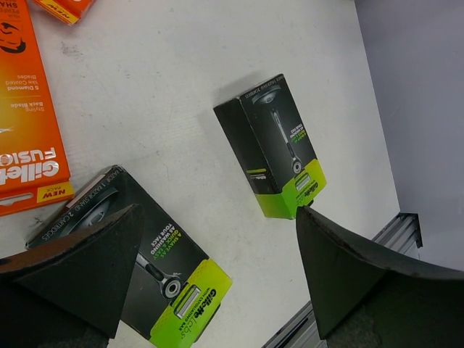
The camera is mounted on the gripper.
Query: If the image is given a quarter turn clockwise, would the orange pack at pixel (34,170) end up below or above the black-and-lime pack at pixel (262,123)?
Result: above
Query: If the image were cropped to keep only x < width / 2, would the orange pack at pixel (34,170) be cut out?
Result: no
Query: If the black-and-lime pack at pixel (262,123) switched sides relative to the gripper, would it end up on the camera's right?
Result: no
